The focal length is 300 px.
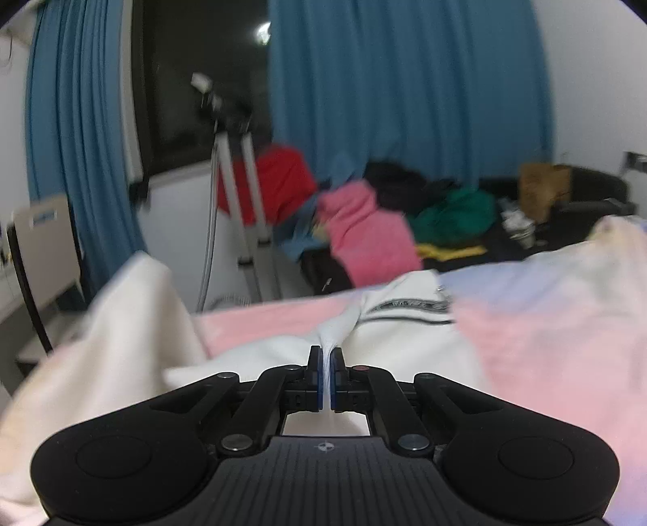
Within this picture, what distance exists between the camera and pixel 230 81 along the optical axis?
1.220 meters

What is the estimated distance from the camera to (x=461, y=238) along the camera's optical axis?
0.939 meters

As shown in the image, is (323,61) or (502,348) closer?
(502,348)

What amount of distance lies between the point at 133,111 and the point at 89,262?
2.786 ft

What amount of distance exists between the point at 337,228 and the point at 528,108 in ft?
4.731

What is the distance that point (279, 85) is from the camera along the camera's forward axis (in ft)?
3.622

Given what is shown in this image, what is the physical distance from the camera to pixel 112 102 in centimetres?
100.3

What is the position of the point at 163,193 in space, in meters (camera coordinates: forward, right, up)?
(1.336, -0.827, 0.451)

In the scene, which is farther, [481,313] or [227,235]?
[227,235]

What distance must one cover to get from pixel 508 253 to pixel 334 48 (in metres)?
1.157

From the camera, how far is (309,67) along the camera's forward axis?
1.121 meters

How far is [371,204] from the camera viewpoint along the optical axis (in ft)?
3.733

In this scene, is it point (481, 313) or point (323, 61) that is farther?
point (323, 61)

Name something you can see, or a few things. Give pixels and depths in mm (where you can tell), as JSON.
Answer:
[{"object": "white garment", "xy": [404, 336]}, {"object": "pastel bedspread", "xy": [565, 324], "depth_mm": 255}, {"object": "metal stand", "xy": [233, 195], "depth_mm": 845}, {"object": "chair", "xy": [44, 247]}]

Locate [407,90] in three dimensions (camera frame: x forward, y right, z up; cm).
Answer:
(123.0, 39.9, 93.8)

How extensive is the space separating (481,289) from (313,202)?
3.212ft

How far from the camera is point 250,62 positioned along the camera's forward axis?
1.183 meters

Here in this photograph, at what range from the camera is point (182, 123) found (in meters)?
1.292
